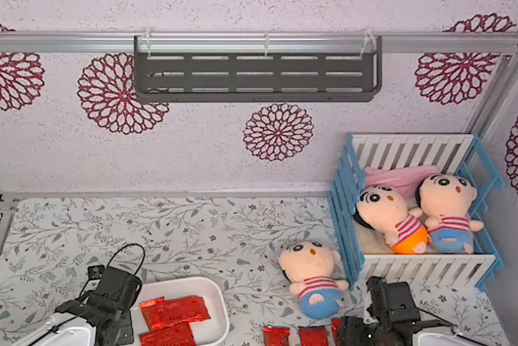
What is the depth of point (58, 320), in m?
0.621
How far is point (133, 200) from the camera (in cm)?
124.1
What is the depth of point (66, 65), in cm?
100.9
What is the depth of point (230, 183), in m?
1.271
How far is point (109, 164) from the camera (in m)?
1.215
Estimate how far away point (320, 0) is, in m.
0.913
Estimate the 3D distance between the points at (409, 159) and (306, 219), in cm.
27.1
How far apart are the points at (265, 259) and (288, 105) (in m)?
0.360
